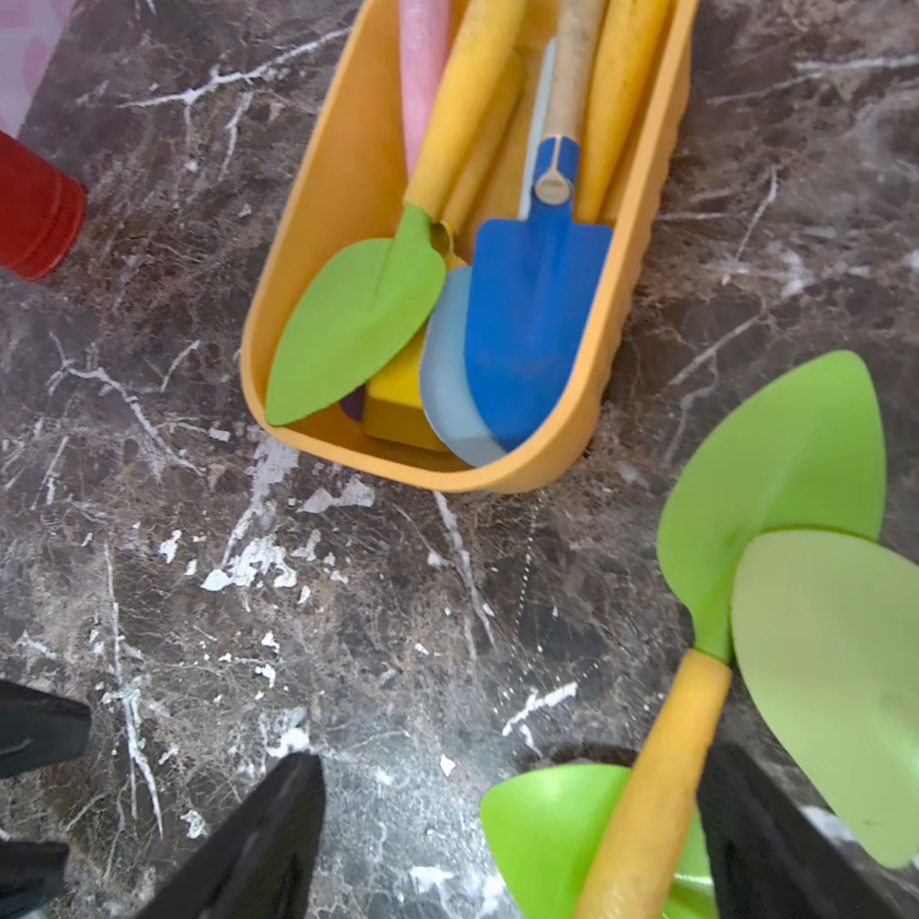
If the gripper needs to retreat from the shovel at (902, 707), does it go left or right from the camera's viewpoint?
left
To centre the shovel in a zoomed-in view, which direction should the view window pan, right or left?
right
